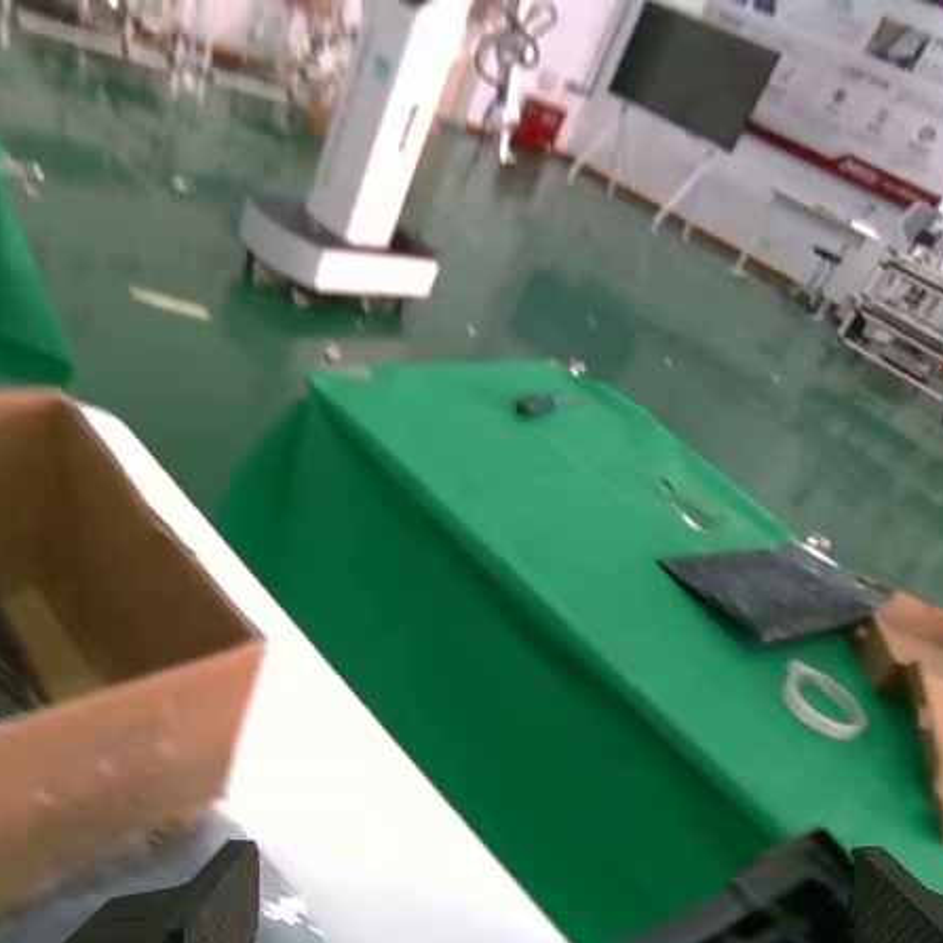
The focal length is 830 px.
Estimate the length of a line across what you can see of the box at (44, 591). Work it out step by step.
Real span ~ 28.0 cm
Endpoints: (44, 393), (44, 889)
Span in pixels = 889 - 393 = 496 px
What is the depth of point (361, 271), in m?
3.094
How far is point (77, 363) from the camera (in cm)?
229.6
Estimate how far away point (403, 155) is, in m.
3.009
